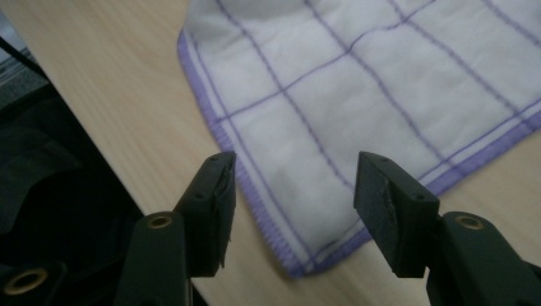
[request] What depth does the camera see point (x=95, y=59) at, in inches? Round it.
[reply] Approximately 7 in
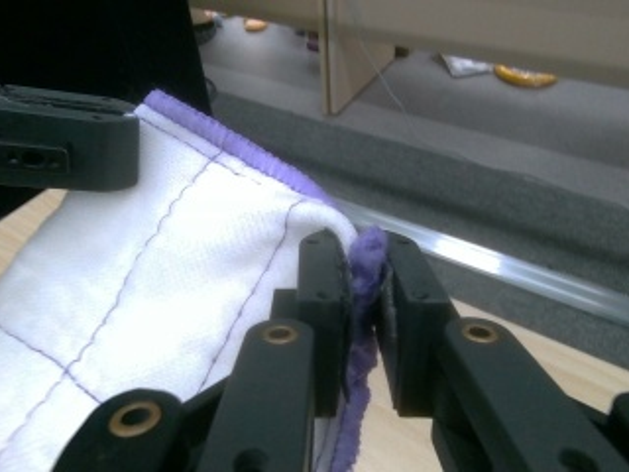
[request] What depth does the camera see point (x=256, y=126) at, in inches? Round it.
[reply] Approximately 67 in
